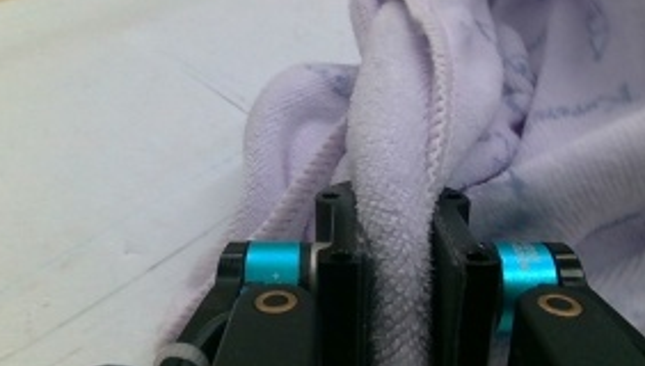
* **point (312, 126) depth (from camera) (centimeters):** 16.6
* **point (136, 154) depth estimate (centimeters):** 20.0
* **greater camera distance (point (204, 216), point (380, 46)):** point (204, 216)
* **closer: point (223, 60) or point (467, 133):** point (467, 133)
